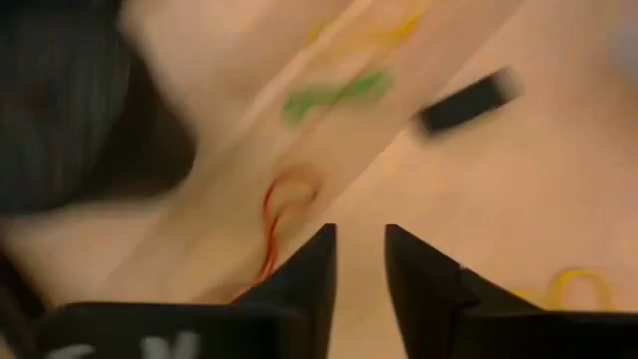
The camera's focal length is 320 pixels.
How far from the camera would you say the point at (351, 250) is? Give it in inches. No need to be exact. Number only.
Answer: 8
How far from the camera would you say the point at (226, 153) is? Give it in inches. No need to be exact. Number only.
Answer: 8
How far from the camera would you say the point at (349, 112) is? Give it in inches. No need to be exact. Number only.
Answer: 8
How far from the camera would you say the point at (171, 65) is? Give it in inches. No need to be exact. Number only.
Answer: 9
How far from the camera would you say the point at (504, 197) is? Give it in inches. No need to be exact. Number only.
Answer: 8
